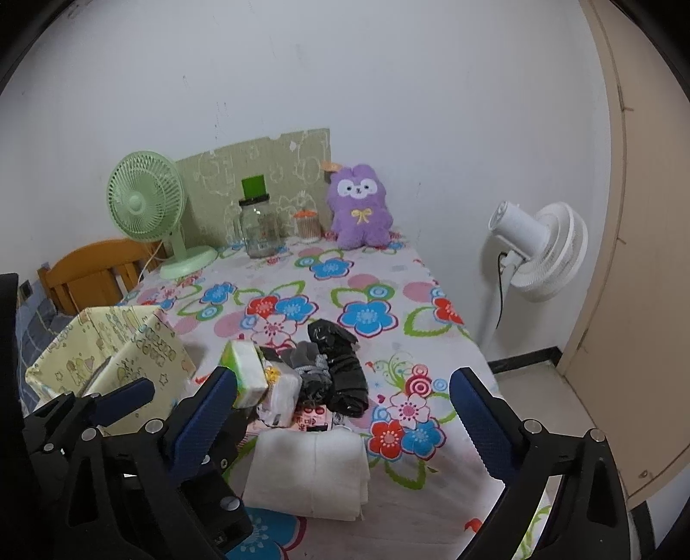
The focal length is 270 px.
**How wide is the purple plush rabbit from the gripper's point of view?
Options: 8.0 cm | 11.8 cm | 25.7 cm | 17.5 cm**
11.8 cm

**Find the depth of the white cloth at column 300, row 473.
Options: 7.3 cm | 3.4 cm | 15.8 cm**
15.8 cm

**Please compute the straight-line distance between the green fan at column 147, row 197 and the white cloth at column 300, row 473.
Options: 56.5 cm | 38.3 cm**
56.5 cm

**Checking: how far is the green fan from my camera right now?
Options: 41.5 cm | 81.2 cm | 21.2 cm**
41.5 cm

